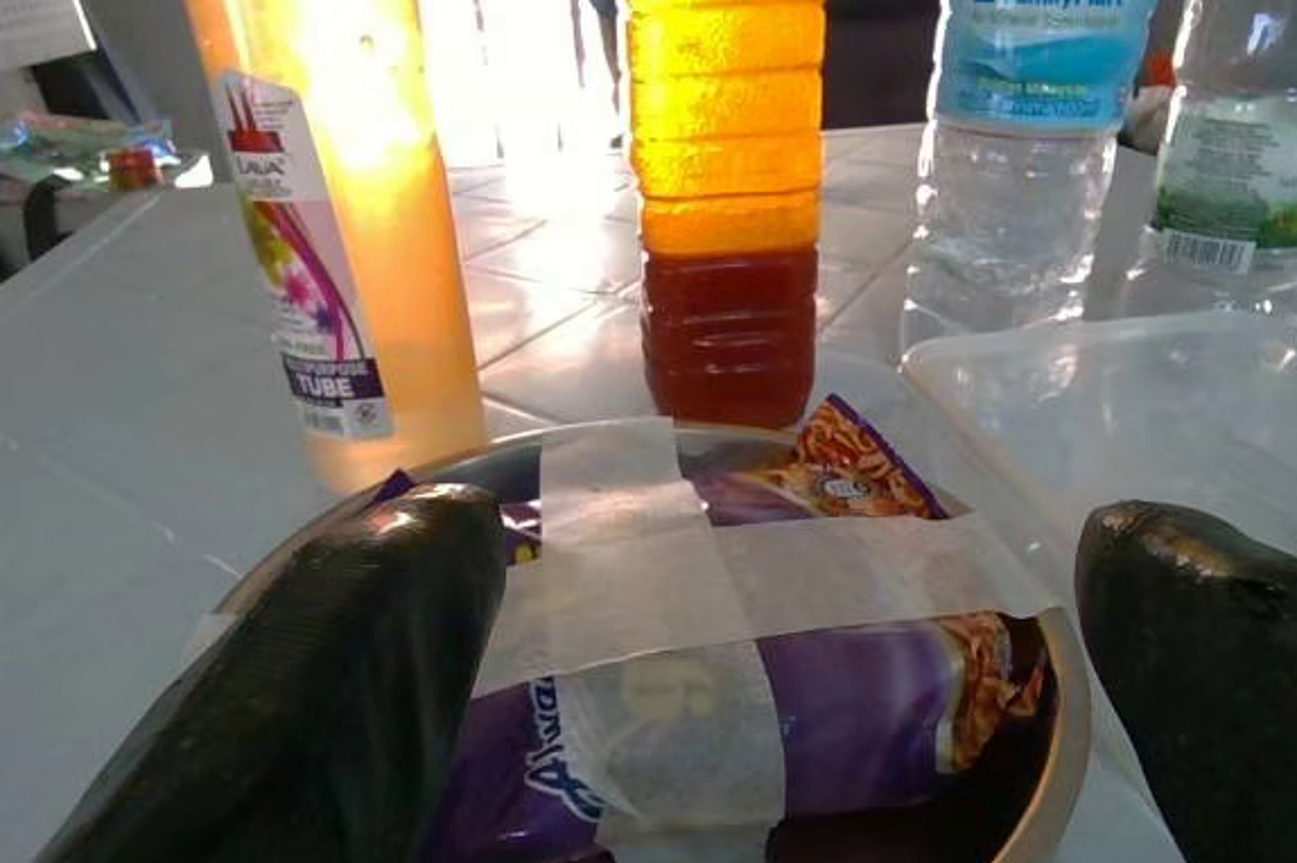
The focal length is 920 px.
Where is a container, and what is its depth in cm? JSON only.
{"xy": [303, 23], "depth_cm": 20.4}
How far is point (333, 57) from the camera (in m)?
0.21
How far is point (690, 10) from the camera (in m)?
0.24
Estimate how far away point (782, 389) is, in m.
0.30
